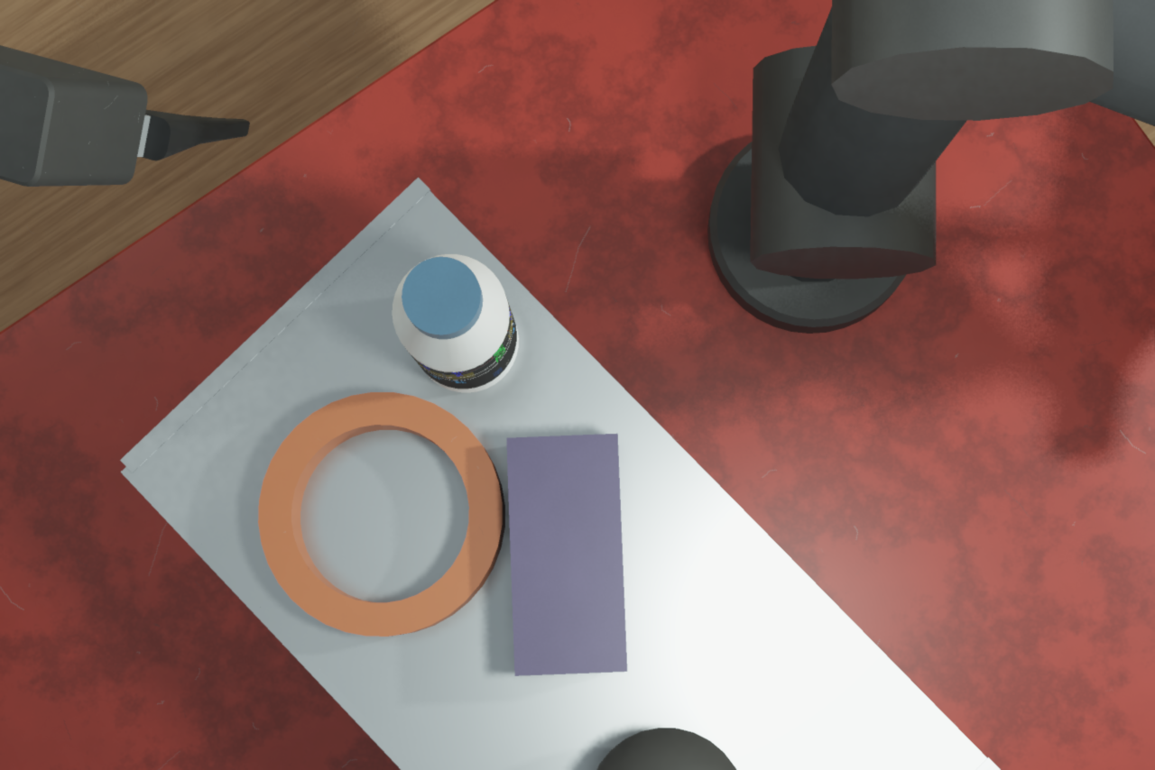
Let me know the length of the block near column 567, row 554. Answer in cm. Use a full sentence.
In real life, the block near column 567, row 554 is about 9.9 centimetres long.
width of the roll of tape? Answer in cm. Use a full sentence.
To fit around the roll of tape, the fingers should spread 10.5 centimetres.
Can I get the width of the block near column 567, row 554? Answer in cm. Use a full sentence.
The breadth of the block near column 567, row 554 is about 4.6 centimetres.
